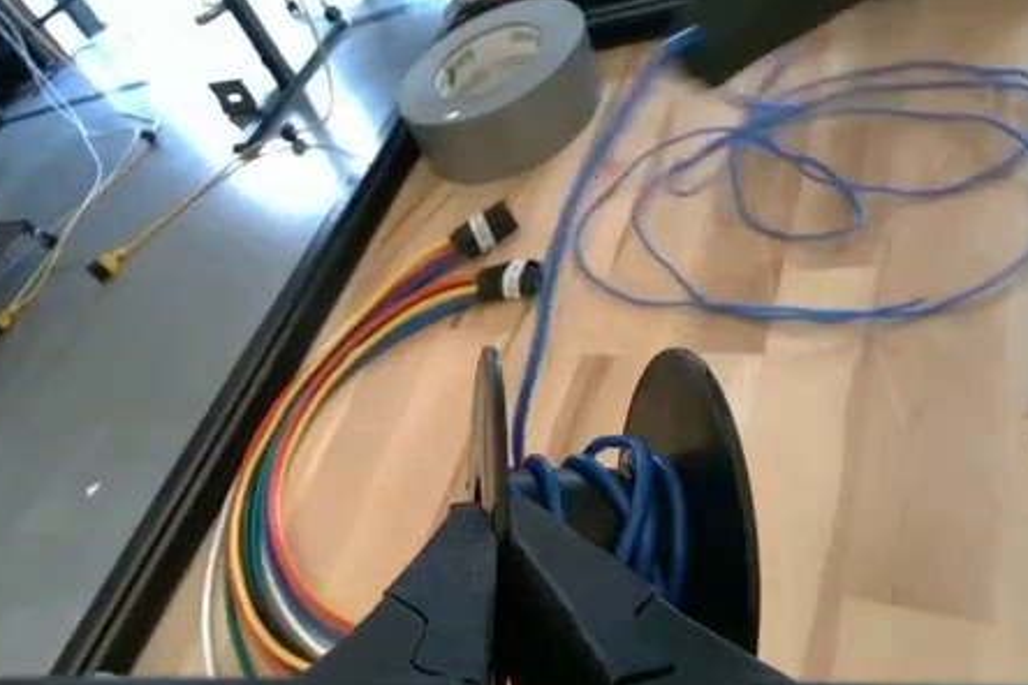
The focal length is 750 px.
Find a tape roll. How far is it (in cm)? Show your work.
Pixel: (498, 91)
Opposite edges: (416, 135), (590, 48)
Apparent size = sqrt((590 - 416)^2 + (135 - 48)^2) = 195 px
True size: about 12.5 cm
Distance from the camera = focal length * true size / apparent size = 750 * 12.5 / 195 = 48.1 cm
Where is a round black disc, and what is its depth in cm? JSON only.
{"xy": [679, 417], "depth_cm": 14.2}
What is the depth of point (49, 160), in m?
3.686
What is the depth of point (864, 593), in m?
0.265
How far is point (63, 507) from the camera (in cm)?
189.5
